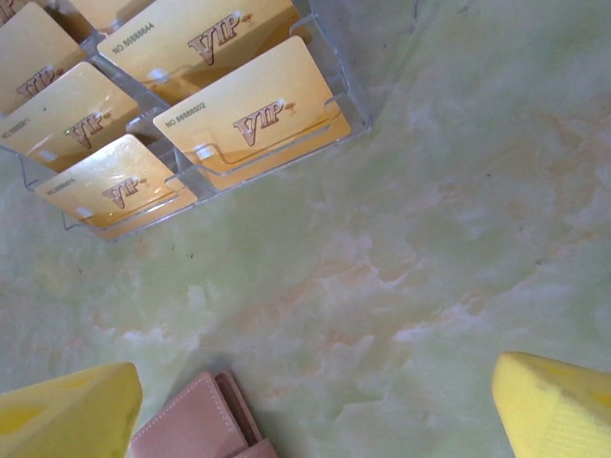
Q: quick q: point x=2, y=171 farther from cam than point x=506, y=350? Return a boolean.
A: true
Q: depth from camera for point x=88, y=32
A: ~17.9 centimeters
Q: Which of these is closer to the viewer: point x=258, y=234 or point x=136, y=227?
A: point x=258, y=234
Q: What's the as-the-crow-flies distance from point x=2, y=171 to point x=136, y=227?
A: ~19.5 centimeters
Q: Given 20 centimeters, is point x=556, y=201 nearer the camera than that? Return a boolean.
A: true
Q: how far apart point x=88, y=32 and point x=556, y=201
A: ~22.6 centimeters
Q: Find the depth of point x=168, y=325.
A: ~22.8 centimeters
